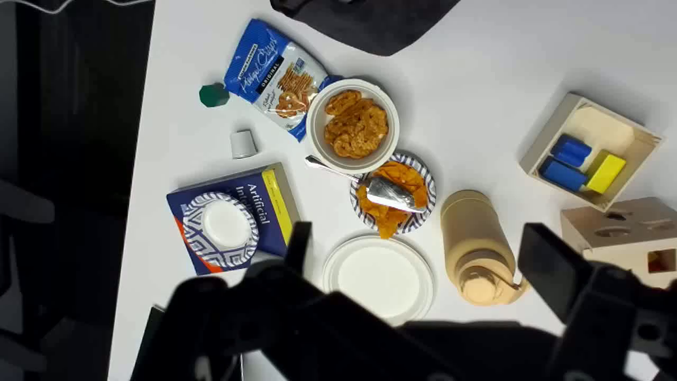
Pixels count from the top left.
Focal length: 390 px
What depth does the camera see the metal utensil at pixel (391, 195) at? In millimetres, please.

Around 685 mm.

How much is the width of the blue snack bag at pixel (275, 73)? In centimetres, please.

Looks like 15.5 cm.

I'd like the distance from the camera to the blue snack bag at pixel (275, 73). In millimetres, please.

It's 661 mm away.

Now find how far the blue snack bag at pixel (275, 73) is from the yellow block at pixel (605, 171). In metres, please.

Estimated: 0.554 m.

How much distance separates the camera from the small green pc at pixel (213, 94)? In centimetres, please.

67.8 cm, roughly.

